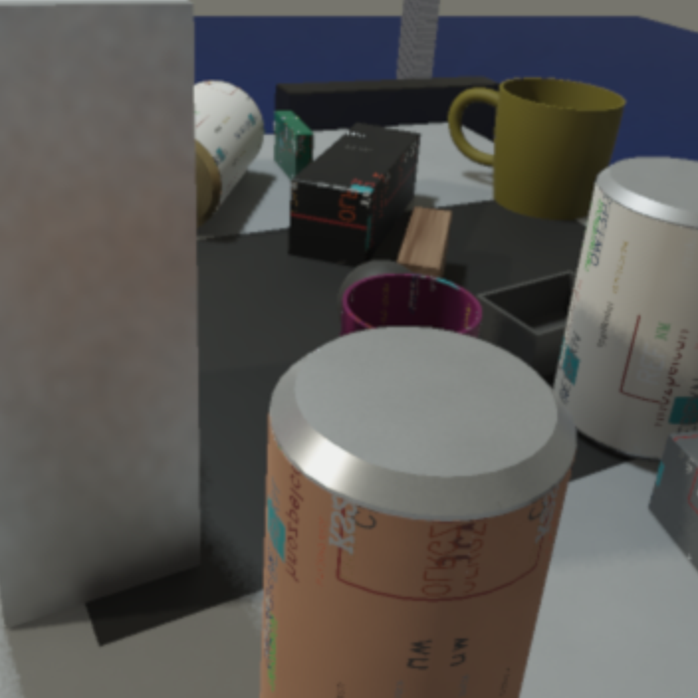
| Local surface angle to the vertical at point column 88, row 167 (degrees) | 0 |
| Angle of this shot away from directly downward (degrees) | 59 |
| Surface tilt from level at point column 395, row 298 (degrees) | 89 |
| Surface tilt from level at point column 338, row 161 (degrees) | 0 |
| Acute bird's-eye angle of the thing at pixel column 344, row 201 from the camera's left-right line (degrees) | 73 |
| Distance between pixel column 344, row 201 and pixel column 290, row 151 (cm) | 14.5 |
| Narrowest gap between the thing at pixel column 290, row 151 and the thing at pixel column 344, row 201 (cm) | 2.6 |
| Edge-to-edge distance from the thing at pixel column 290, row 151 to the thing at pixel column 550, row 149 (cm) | 10.7 |
